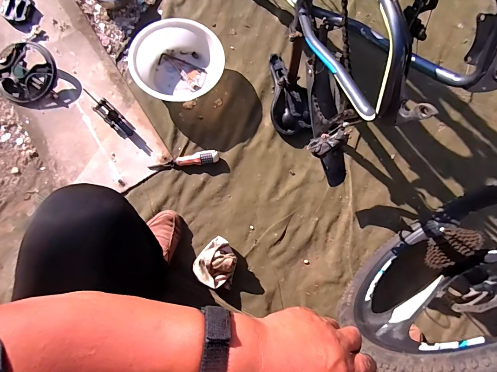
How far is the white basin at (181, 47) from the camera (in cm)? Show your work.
Edge pixels: (127, 59), (225, 59)
Physical size parallel to the image plane ≈ 27.8 cm
Size in pixels = 225 - 127 = 98 px
Focal length ≈ 290 px
Distance from the camera = focal length * physical size / size in pixels = 290 * 27.8 / 98 = 82.3 cm
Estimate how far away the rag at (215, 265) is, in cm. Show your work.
Edge pixels: (216, 236), (216, 289)
Physical size parallel to the image plane ≈ 13.4 cm
Size in pixels = 289 - 236 = 53 px
Distance from the camera = focal length * physical size / size in pixels = 290 * 13.4 / 53 = 73.3 cm
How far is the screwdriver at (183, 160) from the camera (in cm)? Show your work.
Edge pixels: (148, 166), (219, 156)
Physical size parallel to the image plane ≈ 19.7 cm
Size in pixels = sqrt((219 - 148)^2 + (166 - 156)^2) = 72 px
Distance from the camera = focal length * physical size / size in pixels = 290 * 19.7 / 72 = 79.3 cm
